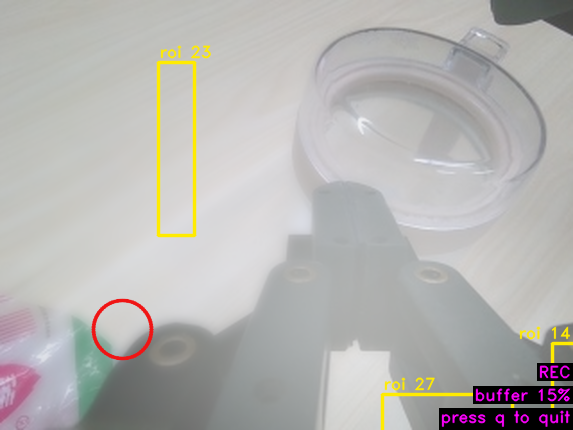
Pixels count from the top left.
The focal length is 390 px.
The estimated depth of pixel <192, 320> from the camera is 18.3 centimeters.
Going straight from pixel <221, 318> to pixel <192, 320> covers 1.3 centimeters.
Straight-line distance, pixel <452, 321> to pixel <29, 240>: 20.8 centimeters.
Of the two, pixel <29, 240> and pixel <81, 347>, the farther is pixel <29, 240>.
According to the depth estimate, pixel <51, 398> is 11.7 centimeters from the camera.
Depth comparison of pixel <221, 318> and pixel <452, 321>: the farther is pixel <221, 318>.
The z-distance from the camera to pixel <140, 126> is 24.8 centimeters.
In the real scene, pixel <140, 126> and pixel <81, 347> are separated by 15.8 centimeters, point to point.
